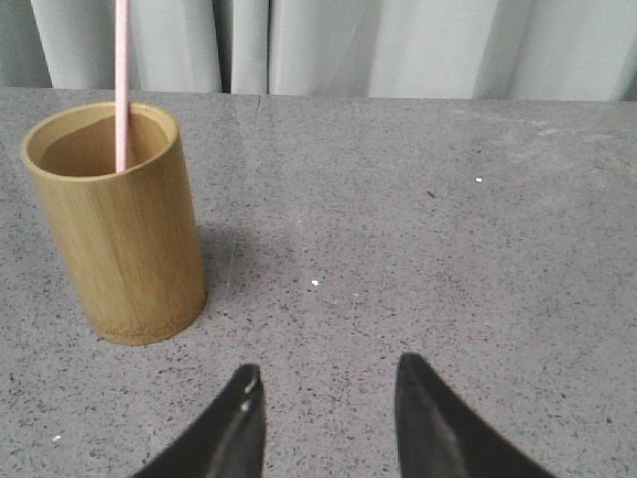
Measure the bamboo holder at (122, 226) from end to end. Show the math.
Physical span ≈ 14.7 cm
Endpoints: (86, 105), (176, 333)
Apparent span = sqrt((176 - 86)^2 + (333 - 105)^2) = 245 px
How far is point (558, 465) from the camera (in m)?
0.298
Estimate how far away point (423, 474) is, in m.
0.089
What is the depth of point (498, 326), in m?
0.371
